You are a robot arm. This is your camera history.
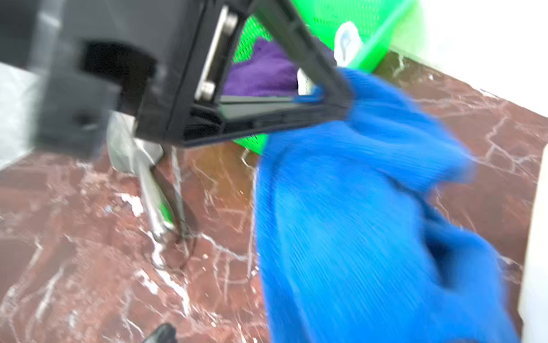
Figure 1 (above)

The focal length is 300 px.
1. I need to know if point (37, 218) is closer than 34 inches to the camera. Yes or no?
yes
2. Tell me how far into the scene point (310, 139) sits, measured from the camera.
5.4 inches.
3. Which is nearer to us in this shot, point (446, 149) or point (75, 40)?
Point (75, 40) is nearer.
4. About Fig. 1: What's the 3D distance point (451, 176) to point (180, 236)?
Somewhere around 12.1 inches.
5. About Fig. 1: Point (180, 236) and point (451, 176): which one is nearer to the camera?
Going with point (451, 176).
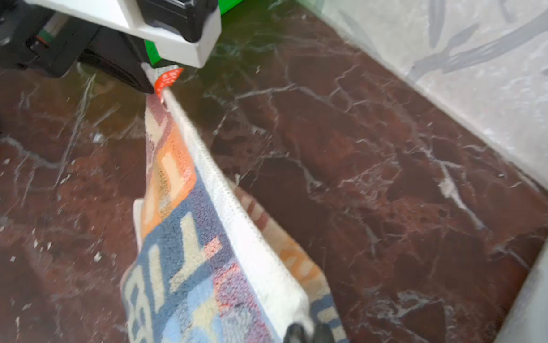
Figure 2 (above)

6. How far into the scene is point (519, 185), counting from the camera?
The camera is 13.6 inches from point (519, 185).
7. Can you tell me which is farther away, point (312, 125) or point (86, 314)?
Point (312, 125) is farther.
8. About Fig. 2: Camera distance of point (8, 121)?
Around 13.7 inches.
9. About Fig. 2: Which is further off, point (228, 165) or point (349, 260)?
That's point (228, 165).
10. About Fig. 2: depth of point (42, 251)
Point (42, 251) sits about 11.1 inches away.
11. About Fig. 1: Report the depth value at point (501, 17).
The depth is 15.2 inches.
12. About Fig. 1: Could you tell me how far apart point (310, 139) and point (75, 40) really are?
Close to 3.7 inches.
